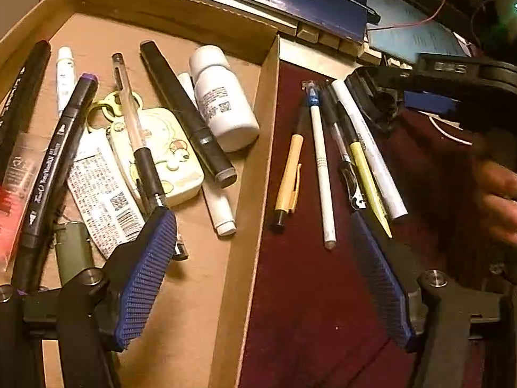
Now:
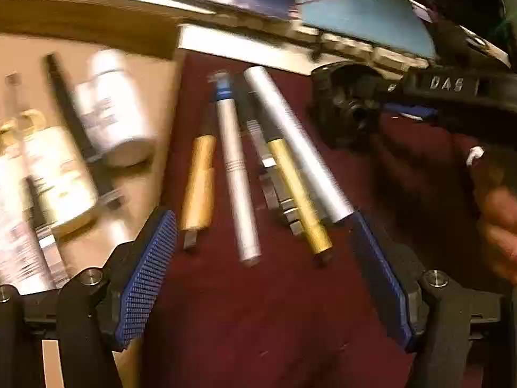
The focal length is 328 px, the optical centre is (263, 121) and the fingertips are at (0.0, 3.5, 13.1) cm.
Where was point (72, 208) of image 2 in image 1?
[184, 182]
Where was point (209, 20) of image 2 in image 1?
[292, 33]
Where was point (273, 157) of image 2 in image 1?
[351, 158]
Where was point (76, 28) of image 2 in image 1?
[171, 22]
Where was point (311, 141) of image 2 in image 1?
[378, 148]
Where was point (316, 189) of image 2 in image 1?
[382, 188]
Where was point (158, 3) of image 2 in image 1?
[246, 11]
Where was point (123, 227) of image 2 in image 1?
[227, 206]
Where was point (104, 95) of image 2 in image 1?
[216, 85]
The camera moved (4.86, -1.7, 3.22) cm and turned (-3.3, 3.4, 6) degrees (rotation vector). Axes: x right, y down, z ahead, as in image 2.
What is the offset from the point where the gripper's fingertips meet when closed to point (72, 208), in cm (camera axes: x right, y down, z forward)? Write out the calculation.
Match in image 1: (184, 182)
Lens distortion: too large to triangulate
Depth by eye ≈ 14.9 cm
Right of the camera ≈ -10.2 cm
Down from the camera ≈ 4.7 cm
Offset = (right, down, depth) − fingertips = (-10.2, 4.7, 14.9) − (0.0, 3.5, 13.1) = (-10.2, 1.2, 1.8) cm
Between the fingers? no
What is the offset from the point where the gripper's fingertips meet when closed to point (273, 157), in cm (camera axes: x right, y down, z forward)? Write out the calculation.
Match in image 1: (351, 158)
Lens distortion: small
With the camera's turn undone = (351, 158) rotated by (3.3, -3.4, -6) degrees = (332, 130)
Parallax in x = 332 − 273 = 59 px
Pixels from centre = 332 − 263 = 69 px
Depth = (focal length × move right − pixels from centre × move ahead) ÷ parallax = (328 × 4.86 − 69 × 3.22) ÷ 59 = (1594.08 − 222.18) ÷ 59 = 1371.9 ÷ 59 = 23.3 cm
Right of the camera = (x − centre x) × depth ÷ focal length = (273 − 263) × 23.3 ÷ 328 = 0.7 cm
Down from the camera = (y − centre y) × depth ÷ focal length = (157 − 121) × 23.3 ÷ 328 = 2.6 cm
Offset = (right, down, depth) − fingertips = (0.7, 2.6, 23.3) − (0.0, 3.5, 13.1) = (0.7, -0.9, 10.2) cm
Between the fingers? no
